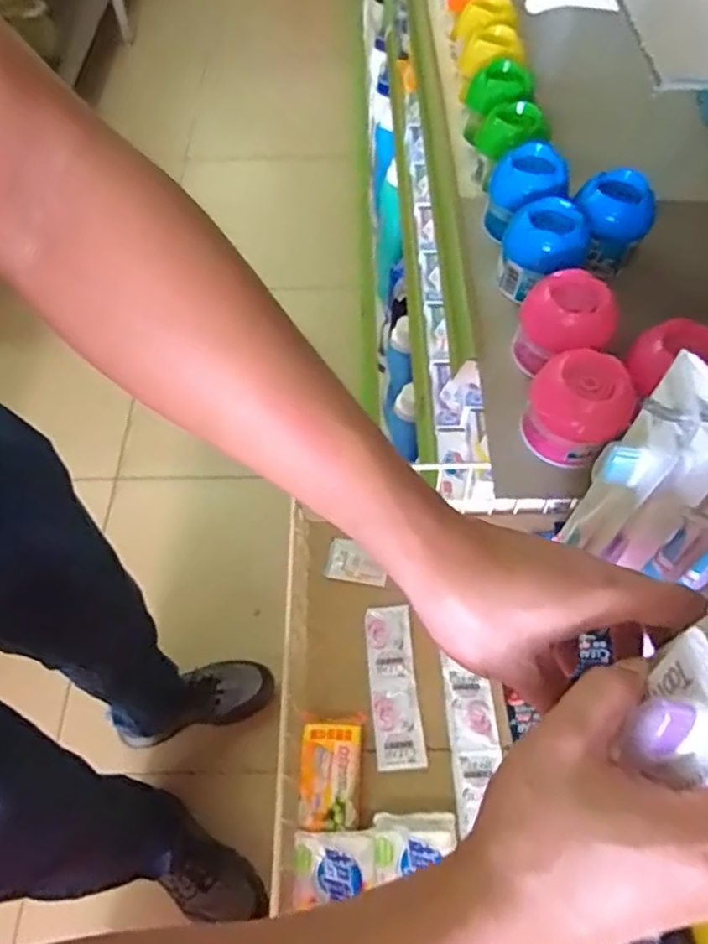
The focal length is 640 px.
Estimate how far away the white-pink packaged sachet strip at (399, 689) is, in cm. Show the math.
Opposite edges: (385, 606), (403, 771)
Real size ≈ 16.7 cm
Size in the image = √((403 - 385)² + (771 - 606)²) = 166 px
Distance from the camera = focal length × real size / size in the image = 640 × 16.7 / 166 = 64.4 cm
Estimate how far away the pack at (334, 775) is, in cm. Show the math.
Opposite edges: (332, 720), (327, 831)
Real size ≈ 10.4 cm
Size in the image = √((332 - 327)² + (831 - 720)²) = 111 px
Distance from the camera = focal length × real size / size in the image = 640 × 10.4 / 111 = 60.0 cm
